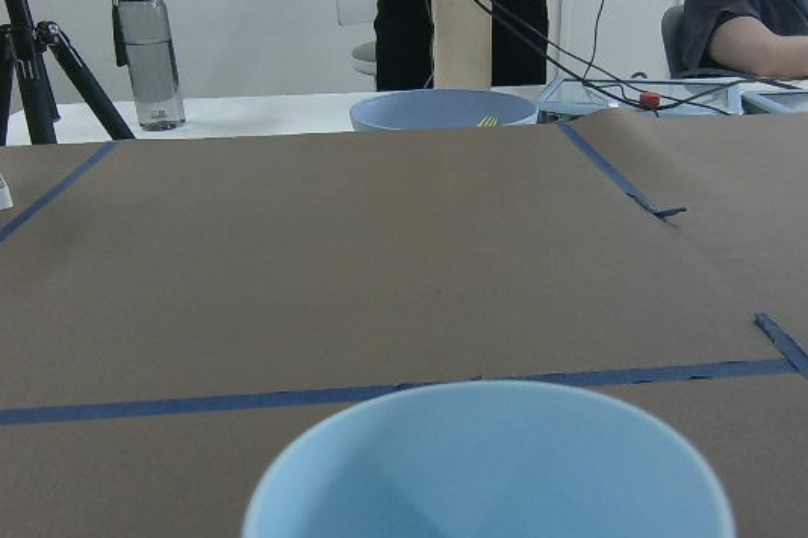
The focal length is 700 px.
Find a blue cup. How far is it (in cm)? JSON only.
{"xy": [469, 503], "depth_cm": 17.5}
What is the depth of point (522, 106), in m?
0.77
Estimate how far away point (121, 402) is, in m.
0.28
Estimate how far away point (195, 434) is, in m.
0.26
